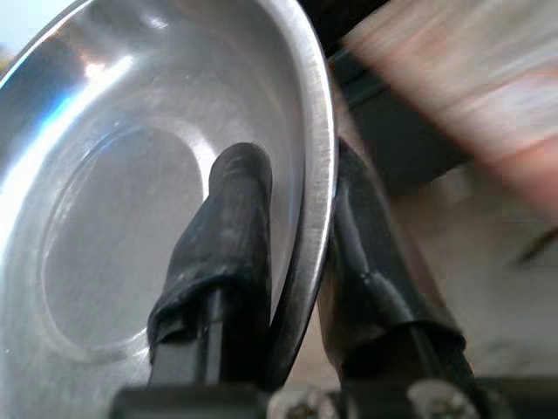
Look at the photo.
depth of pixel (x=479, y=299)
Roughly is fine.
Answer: ~84 cm.
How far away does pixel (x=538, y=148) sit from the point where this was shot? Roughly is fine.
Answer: ~19 cm.
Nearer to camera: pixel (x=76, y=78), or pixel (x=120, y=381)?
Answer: Pixel (x=120, y=381).
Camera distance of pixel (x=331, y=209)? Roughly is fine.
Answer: ~6 cm.
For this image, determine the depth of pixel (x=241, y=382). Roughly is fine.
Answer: ~6 cm.
